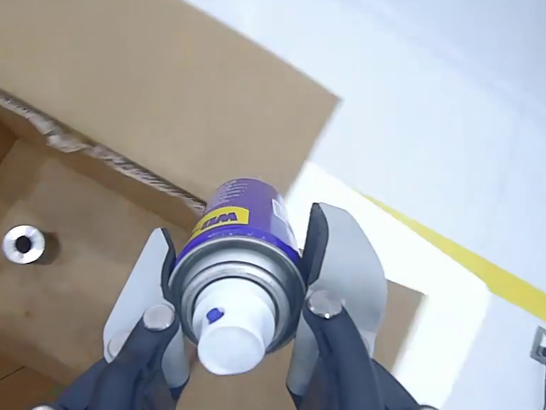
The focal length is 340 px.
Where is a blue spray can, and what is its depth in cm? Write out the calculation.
Location: (237, 286)
Opposite edges: (173, 297), (298, 256)
Size in the image = √((298 - 173)² + (297 - 256)²) = 132 px
Physical size ≈ 3.9 cm
Depth = focal length · physical size / size in the image = 340 · 3.9 / 132 = 10.0 cm
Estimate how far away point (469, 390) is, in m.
1.061
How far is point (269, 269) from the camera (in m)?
0.100
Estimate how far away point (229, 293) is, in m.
0.092
